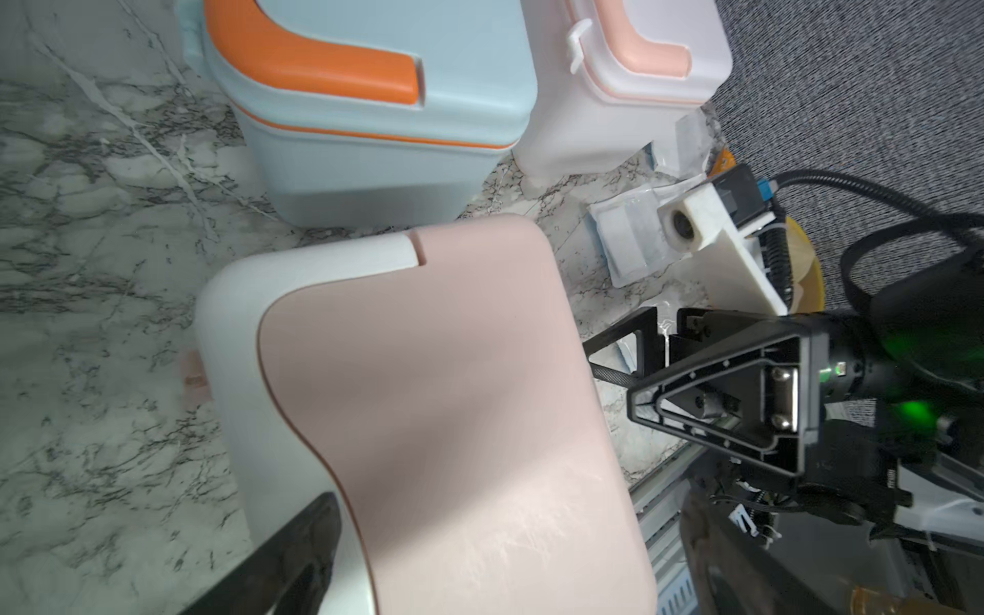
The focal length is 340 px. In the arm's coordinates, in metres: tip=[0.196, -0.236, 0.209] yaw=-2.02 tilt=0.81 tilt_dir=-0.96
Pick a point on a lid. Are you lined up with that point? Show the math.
Lid: at (374, 67)
Spot straight below the gripper: (455, 478)
Error right in the picture ≈ -0.040 m
Error up in the picture ≈ 0.159 m
Picture right, in the arm's axes = (cos(yaw), sin(yaw)) = (cos(-2.02), sin(-2.02)) = (-0.434, -0.901)
Picture up, in the arm's axes = (-sin(yaw), cos(yaw)) = (0.901, -0.434)
Move = error right × picture right + error up × picture up = -0.040 × (-0.434, -0.901) + 0.159 × (0.901, -0.434) = (0.161, -0.033) m
New position = tip + move = (0.196, -0.236) + (0.161, -0.033) = (0.357, -0.269) m
Length of the move = √(0.161² + (-0.033)²) = 0.164 m
Lined up (within 0.02 m)? 0.164 ≥ 0.02, so no
